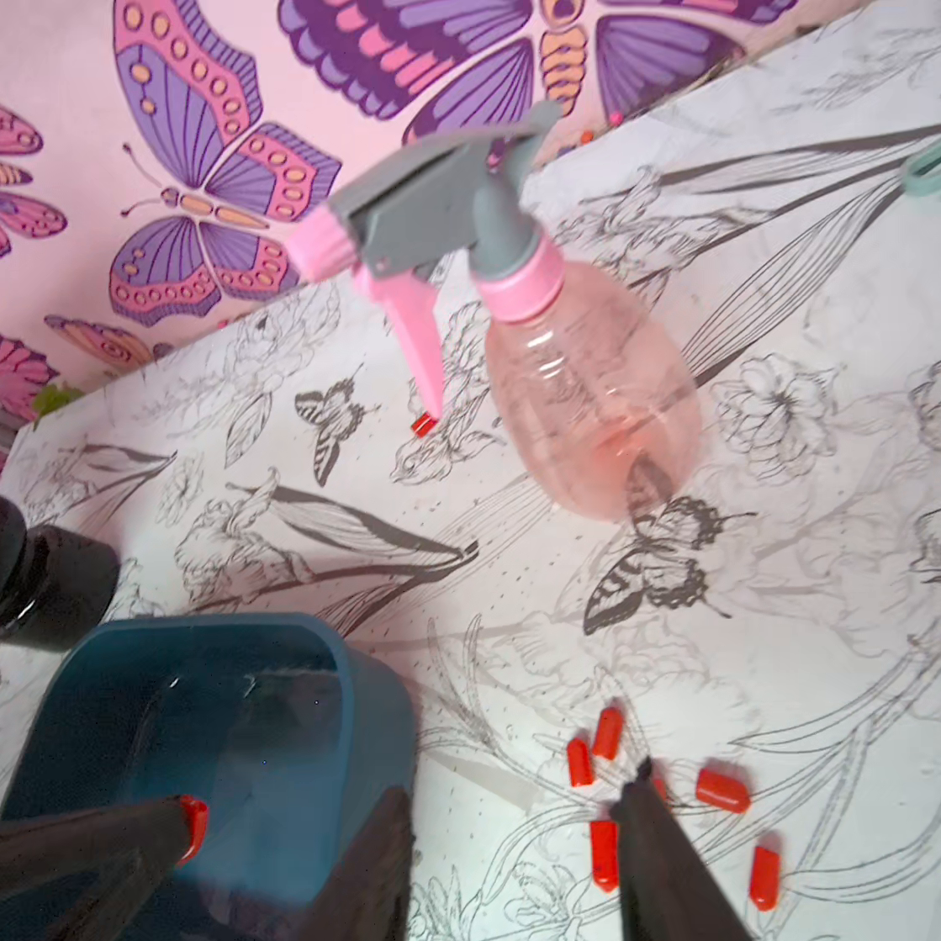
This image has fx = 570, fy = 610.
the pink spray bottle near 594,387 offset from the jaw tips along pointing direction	145 mm.
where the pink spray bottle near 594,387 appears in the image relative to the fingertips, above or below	Above.
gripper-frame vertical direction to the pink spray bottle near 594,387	Up.
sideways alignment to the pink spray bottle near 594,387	Right by 28 mm.
